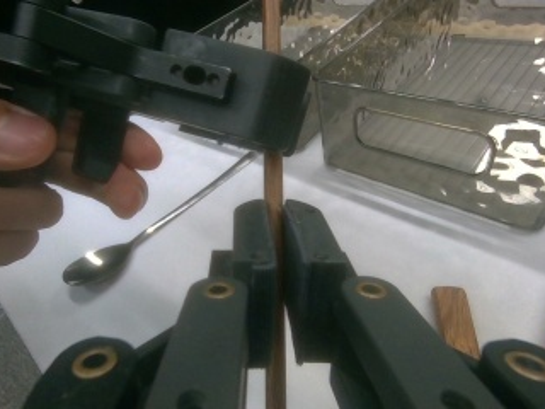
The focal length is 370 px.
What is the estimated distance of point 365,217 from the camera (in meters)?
0.260

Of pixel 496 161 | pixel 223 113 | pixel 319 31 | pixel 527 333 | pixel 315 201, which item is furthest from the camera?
pixel 319 31

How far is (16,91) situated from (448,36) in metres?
0.446

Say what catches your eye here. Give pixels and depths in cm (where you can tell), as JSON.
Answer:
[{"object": "chopstick", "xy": [269, 176]}, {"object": "metal spoon", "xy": [138, 239], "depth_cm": 27.9}]

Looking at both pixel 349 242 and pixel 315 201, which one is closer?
pixel 349 242

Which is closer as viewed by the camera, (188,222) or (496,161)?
(496,161)

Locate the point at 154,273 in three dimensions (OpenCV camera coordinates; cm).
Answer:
(-8.4, 4.9, 25.4)

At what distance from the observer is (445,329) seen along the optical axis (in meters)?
0.184

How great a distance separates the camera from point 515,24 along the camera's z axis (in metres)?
0.391

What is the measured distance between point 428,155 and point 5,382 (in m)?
1.170

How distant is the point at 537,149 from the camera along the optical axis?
194 millimetres

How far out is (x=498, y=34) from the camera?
1.328 ft

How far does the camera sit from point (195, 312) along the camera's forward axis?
6.3cm

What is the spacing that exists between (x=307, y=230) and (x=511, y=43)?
42.0 centimetres

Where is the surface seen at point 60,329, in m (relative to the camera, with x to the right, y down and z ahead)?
(-0.140, 0.083, 0.231)

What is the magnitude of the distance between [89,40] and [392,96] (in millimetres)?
180

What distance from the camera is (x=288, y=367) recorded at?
19.4 centimetres

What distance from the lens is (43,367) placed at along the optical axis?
21.5 cm
